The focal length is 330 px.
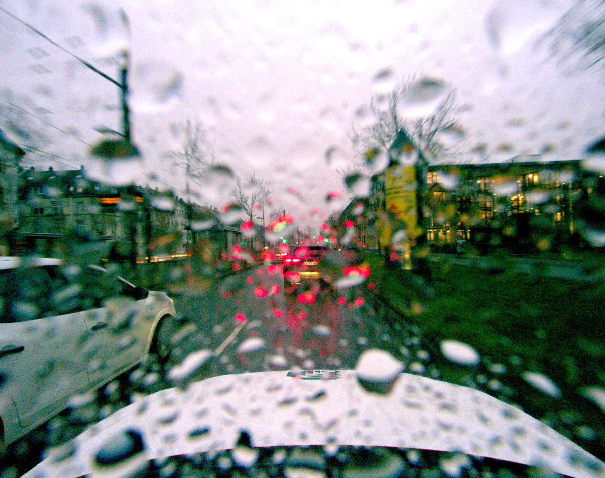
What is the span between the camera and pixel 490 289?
27.8ft

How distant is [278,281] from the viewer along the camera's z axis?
10298mm

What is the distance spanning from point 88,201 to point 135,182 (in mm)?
58521

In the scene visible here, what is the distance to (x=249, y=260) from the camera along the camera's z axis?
2674 cm

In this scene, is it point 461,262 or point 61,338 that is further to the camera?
point 461,262

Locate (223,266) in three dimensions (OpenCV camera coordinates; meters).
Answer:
(-4.61, 1.61, 19.20)

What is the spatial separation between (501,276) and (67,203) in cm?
6749

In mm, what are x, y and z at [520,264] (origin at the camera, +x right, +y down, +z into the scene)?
(10025, 1142, 14825)

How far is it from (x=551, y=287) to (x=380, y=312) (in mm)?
4468

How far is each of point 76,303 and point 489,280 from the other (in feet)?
35.3

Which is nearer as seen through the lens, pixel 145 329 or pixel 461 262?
pixel 145 329

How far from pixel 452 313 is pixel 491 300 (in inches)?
55.1

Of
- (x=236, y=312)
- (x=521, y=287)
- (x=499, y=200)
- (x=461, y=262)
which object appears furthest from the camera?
(x=499, y=200)

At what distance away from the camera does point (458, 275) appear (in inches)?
472

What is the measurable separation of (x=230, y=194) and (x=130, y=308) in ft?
87.7

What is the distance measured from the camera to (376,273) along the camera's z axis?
14.9m

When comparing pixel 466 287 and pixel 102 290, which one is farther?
pixel 466 287

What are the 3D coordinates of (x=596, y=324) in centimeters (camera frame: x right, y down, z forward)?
(428, 123, 464)

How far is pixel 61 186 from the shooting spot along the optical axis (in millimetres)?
58639

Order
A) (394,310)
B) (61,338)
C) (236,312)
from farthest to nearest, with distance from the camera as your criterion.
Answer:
(236,312) → (394,310) → (61,338)

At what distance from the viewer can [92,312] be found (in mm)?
3108

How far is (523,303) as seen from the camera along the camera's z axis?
20.6 ft

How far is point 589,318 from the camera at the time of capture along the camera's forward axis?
5.06m
